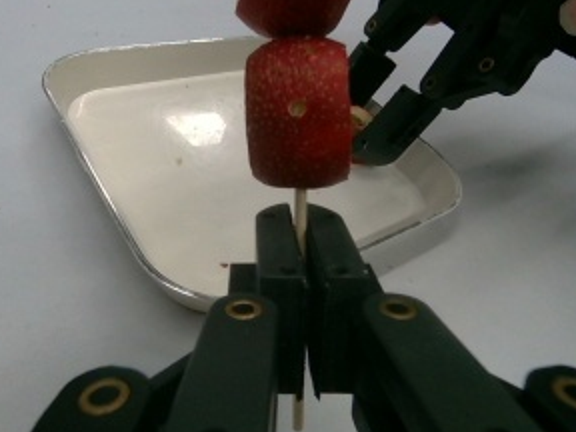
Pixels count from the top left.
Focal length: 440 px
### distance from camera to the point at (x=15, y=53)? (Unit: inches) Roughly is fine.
That's 8 in.

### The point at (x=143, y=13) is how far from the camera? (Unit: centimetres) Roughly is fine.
Maybe 28 cm.

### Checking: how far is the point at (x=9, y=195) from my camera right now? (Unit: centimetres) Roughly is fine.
Roughly 15 cm from the viewpoint.

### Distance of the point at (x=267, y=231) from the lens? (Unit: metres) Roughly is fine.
The camera is 0.09 m from the point at (x=267, y=231).

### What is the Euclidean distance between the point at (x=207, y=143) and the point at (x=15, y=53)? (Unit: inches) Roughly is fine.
It's about 5 in.

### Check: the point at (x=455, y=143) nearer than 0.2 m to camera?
no

